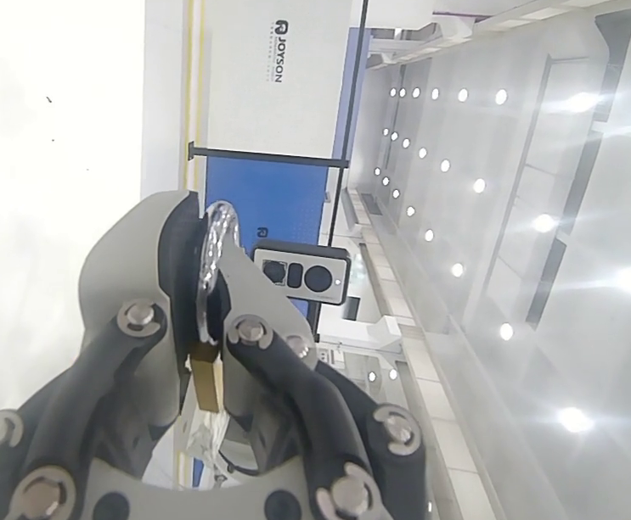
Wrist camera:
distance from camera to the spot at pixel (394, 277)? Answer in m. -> 8.184
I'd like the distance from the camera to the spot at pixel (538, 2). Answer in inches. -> 198.4
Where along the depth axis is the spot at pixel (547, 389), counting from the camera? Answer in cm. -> 556.0
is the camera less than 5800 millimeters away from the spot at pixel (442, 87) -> No
